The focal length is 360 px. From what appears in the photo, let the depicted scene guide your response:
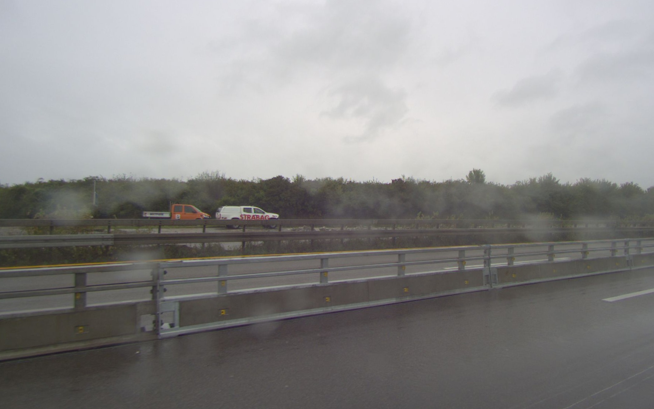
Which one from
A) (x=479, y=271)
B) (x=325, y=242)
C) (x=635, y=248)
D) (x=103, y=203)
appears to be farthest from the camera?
(x=103, y=203)

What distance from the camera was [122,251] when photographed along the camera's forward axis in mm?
10523

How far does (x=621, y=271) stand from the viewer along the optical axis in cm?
966

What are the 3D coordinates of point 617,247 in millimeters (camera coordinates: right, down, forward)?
(7908, 1132, 9737)

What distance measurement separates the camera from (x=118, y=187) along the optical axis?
1716 inches

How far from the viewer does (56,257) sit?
9977mm

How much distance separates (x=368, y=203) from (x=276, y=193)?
38.3ft

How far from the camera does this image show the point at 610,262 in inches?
384

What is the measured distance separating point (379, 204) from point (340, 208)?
5.54 metres

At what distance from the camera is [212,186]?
4542 centimetres

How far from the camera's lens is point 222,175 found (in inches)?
1787

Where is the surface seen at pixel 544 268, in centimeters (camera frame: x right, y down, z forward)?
(542, 153, 895)

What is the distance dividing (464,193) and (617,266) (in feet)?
148

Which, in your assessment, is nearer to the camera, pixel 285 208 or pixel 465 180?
pixel 285 208

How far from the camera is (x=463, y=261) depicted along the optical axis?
6802mm

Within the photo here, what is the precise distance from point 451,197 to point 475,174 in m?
9.50

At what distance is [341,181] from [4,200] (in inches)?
1594

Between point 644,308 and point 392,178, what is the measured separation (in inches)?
1576

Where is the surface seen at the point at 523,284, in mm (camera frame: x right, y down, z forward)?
(4020, 1574, 7370)

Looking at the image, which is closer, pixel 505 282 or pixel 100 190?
pixel 505 282

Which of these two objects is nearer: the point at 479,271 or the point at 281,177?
the point at 479,271

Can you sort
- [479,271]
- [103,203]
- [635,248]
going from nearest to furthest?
[479,271] < [635,248] < [103,203]

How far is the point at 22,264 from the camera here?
890 centimetres
